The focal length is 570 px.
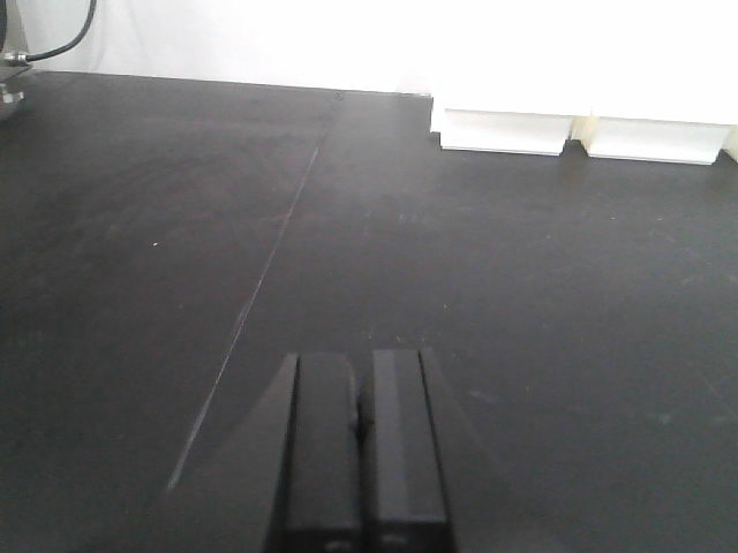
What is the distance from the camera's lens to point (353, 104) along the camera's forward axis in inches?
29.80

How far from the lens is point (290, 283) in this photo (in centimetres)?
40.5

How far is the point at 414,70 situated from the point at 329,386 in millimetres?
757

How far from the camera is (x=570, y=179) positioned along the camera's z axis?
0.571 meters

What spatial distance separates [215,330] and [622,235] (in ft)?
1.114

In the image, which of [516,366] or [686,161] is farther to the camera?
[686,161]

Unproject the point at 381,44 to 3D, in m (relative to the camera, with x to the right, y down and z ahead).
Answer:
(0.034, -0.284, 0.785)

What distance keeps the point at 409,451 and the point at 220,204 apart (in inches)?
17.57

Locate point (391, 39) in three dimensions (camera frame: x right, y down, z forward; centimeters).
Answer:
(4.8, -28.9, 78.1)

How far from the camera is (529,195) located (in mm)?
540

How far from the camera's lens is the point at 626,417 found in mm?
311

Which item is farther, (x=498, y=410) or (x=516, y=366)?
(x=516, y=366)

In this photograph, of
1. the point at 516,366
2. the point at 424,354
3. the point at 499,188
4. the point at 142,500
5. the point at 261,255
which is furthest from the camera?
the point at 499,188

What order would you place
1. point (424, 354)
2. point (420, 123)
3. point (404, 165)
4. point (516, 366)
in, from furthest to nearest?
point (420, 123)
point (404, 165)
point (516, 366)
point (424, 354)

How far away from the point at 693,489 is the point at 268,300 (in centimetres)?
26.2

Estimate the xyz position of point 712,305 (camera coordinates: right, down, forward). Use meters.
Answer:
(0.248, 0.039, 0.402)

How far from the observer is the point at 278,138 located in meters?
0.642

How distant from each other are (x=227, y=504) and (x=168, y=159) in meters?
0.560

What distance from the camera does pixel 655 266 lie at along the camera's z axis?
0.441 meters

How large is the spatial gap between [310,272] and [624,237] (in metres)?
0.264

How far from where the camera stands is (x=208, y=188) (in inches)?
20.93

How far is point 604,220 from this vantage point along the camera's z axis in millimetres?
502

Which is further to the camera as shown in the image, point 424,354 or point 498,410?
point 498,410
